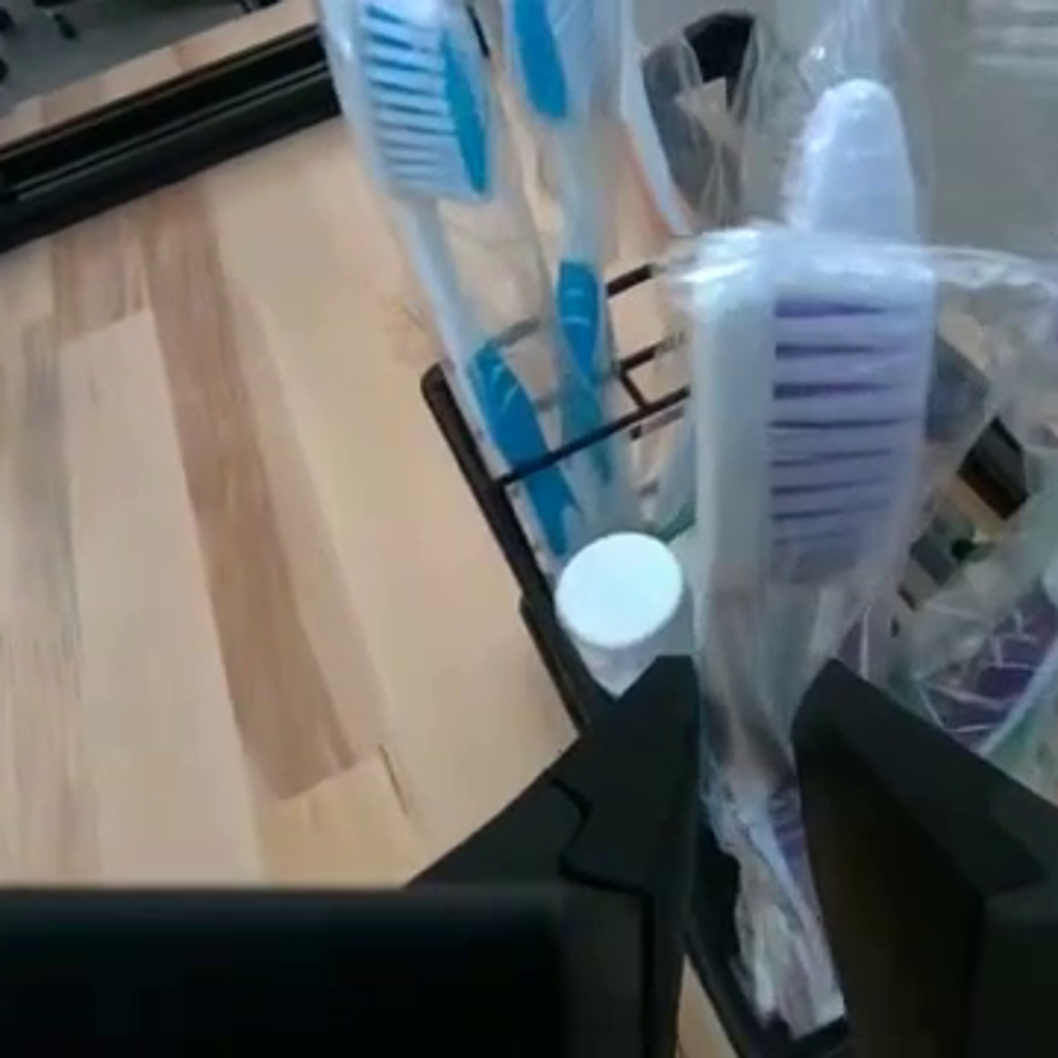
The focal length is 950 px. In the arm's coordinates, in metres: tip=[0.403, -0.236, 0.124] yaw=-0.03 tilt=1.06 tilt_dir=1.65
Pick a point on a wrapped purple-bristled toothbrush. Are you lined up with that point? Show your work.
Wrapped purple-bristled toothbrush: at (809, 412)
Going straight down, the gripper lands at: (749, 693)
Error right in the picture ≈ 0.009 m
Error up in the picture ≈ 0.002 m
Picture right, in the arm's axes = (cos(yaw), sin(yaw)) = (cos(-0.03), sin(-0.03)) = (1.000, -0.030)
Picture up, in the arm's axes = (-sin(yaw), cos(yaw)) = (0.030, 1.000)
Move = error right × picture right + error up × picture up = 0.009 × (1.000, -0.030) + 0.002 × (0.030, 1.000) = (0.009, 0.002) m
Target = tip + move = (0.403, -0.236) + (0.009, 0.002) = (0.412, -0.234) m
Length of the move = √(0.009² + 0.002²) = 0.009 m
Lined up (within 0.02 m)? 0.009 < 0.02, so yes
